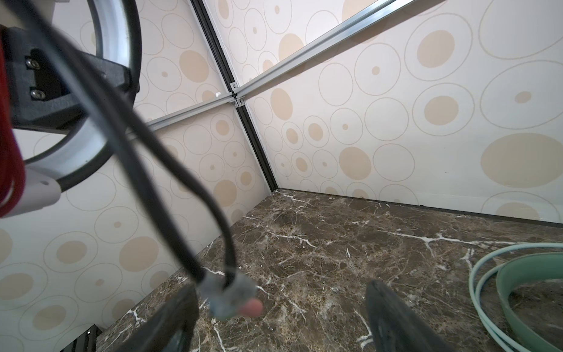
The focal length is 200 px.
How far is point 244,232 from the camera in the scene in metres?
0.71

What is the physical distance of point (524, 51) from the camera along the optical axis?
0.31 meters

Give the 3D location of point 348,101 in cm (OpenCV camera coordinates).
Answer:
(18.0, -18.7, 54.7)

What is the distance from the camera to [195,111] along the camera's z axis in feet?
2.42

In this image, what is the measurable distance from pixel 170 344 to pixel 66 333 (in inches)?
31.76

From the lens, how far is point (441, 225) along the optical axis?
43.4cm

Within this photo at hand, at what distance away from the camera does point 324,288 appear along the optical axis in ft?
1.36

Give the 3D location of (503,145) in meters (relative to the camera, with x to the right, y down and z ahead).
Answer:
(0.414, -0.054, 0.376)

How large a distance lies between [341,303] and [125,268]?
65.4cm

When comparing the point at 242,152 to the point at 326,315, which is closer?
the point at 326,315

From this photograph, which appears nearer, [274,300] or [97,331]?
[274,300]

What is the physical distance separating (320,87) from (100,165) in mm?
541

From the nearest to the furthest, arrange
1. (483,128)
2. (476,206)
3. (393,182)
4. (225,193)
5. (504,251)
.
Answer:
(504,251)
(483,128)
(476,206)
(393,182)
(225,193)

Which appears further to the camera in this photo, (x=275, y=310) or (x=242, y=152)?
(x=242, y=152)

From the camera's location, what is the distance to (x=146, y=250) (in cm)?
67.6

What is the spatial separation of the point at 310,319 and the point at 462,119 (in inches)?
18.29

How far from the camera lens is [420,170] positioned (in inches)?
19.74

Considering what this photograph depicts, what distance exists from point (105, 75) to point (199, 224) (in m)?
0.69

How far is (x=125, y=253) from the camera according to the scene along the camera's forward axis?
641 mm

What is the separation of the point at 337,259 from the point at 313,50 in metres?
0.48

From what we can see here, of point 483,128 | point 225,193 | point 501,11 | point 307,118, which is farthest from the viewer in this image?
point 225,193

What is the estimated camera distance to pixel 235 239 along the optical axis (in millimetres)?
700

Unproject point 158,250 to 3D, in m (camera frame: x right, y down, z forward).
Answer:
(-0.416, 0.236, 0.698)
